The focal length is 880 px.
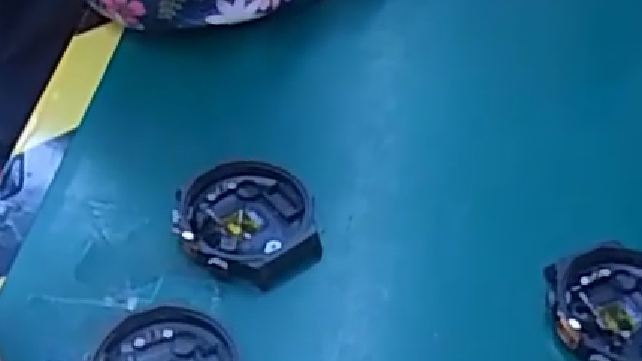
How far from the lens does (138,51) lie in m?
0.394

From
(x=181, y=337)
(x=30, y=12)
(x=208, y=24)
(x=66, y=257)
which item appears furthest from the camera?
(x=30, y=12)

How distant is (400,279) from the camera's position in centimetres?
31.3

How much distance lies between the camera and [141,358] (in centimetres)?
28.9

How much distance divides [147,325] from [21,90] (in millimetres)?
416

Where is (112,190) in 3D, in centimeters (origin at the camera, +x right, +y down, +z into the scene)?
(-8.0, 0.4, 33.9)

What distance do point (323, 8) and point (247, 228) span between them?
143 mm

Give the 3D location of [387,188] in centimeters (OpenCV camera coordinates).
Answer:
(2.6, 0.3, 34.4)

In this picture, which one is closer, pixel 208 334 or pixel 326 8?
pixel 208 334

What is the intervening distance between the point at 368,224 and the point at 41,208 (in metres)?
0.124

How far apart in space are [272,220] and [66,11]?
1.084 ft

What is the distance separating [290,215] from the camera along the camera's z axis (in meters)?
0.333

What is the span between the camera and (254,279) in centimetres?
31.2

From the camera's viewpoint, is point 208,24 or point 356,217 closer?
point 356,217

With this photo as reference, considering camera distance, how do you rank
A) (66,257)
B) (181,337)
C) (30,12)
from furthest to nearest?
(30,12) > (66,257) > (181,337)

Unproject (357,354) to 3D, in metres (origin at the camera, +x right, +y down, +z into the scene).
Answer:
(0.012, 0.058, 0.294)

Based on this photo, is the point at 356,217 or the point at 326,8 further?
the point at 326,8

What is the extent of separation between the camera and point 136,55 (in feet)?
1.289

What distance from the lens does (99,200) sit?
337 mm

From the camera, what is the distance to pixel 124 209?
13.19 inches

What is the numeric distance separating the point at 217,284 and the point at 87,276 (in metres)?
0.047

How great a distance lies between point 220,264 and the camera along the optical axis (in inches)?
12.16
